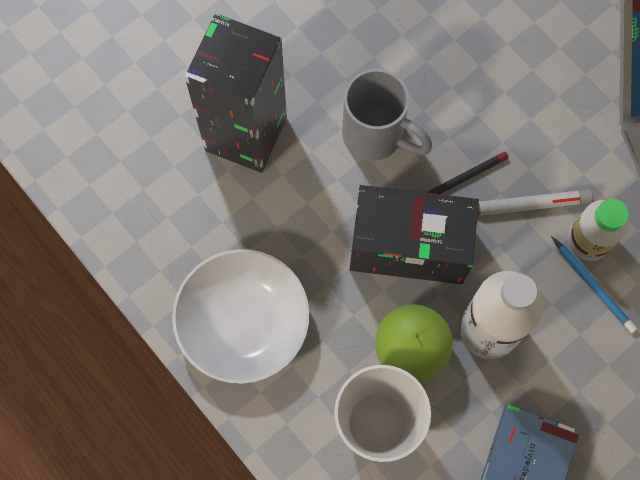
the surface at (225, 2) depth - 1218 mm
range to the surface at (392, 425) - 1084 mm
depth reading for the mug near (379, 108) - 1179 mm
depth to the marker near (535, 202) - 1138 mm
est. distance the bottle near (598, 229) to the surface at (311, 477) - 376 mm
